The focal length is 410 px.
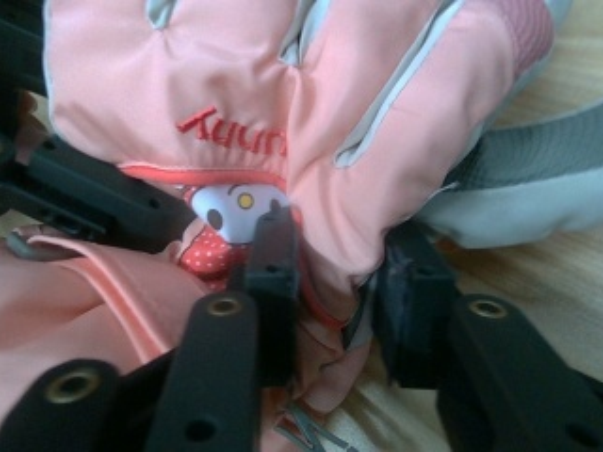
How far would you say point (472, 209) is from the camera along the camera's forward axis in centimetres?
9.1

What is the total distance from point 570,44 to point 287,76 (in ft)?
0.34

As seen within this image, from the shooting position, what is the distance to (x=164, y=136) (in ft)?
0.27

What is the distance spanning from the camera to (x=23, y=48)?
96 mm

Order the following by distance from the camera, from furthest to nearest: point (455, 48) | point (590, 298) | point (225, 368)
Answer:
point (590, 298), point (455, 48), point (225, 368)

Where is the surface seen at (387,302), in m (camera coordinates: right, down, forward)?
(0.017, 0.015, 0.083)

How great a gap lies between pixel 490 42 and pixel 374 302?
0.183 feet

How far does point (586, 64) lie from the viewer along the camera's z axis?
0.413ft

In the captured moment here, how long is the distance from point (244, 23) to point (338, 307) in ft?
0.20

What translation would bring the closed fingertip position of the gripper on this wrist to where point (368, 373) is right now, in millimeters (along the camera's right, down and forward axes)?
(12, 34, 0)

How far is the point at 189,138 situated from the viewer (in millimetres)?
84

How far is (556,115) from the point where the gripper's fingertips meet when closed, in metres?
0.08

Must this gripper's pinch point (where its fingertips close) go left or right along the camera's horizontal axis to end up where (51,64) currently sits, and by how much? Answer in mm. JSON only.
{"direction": "left", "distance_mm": 56}

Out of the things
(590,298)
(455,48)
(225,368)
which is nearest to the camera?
(225,368)

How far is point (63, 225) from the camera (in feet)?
0.28

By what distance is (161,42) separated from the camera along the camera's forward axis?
0.08m

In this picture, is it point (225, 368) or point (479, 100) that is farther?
point (479, 100)

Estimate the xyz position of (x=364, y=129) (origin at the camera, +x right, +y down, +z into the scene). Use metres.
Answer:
(0.012, -0.019, 0.082)

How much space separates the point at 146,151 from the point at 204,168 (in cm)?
1.3

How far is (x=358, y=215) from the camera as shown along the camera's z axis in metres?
0.08

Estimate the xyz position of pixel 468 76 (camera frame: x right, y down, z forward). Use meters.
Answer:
(0.030, -0.027, 0.074)

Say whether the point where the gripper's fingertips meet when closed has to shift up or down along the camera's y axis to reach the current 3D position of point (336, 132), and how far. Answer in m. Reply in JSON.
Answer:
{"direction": "up", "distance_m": 0.025}

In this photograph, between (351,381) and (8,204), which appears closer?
(8,204)

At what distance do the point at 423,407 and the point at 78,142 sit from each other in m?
0.11

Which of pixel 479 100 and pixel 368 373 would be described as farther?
pixel 368 373

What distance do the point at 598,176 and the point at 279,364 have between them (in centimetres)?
7.3

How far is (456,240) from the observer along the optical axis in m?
0.10
